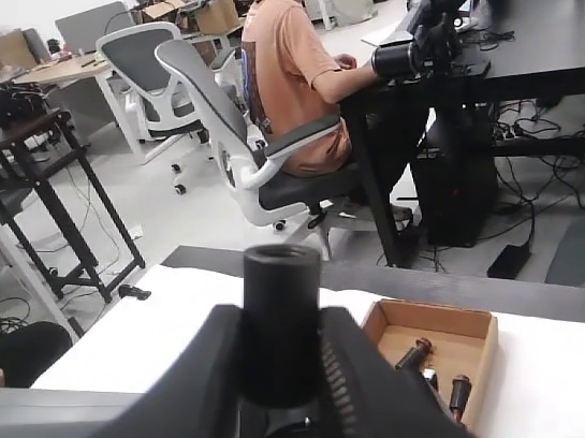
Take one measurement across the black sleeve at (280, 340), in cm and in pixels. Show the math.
Real span ~ 3.6 cm
Endpoints: (280, 244), (280, 407)
Apparent span = 407 - 244 = 163 px
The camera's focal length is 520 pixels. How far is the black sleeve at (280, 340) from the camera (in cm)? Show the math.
Distance from the camera = focal length * real span / apparent span = 520 * 3.6 / 163 = 11.5 cm
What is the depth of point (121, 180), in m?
3.65
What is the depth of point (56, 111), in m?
2.23
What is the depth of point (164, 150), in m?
3.91
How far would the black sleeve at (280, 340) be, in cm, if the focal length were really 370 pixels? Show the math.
Distance from the camera = focal length * real span / apparent span = 370 * 3.6 / 163 = 8.2 cm
